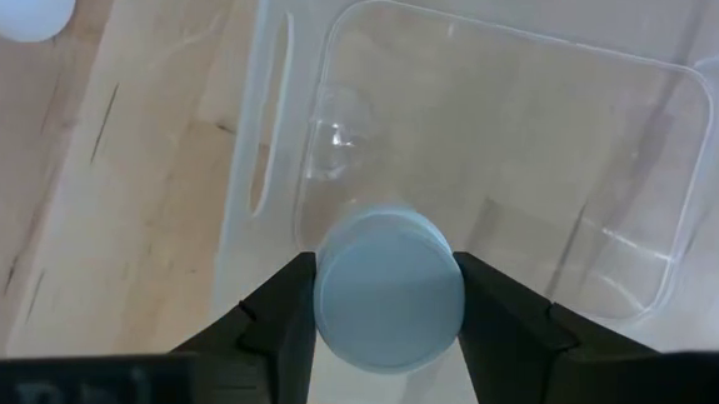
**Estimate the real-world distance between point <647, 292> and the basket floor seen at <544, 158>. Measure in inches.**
My estimate is 3.3 inches.

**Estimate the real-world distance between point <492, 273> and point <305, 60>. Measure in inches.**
My estimate is 4.9 inches.

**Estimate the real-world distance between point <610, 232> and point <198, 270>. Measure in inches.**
My estimate is 7.5 inches.

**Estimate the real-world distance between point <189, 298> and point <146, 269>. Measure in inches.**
My estimate is 0.9 inches.

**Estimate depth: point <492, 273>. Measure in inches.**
I'd estimate 3.6 inches.

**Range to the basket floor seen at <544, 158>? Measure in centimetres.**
Estimated at 18.4 centimetres.

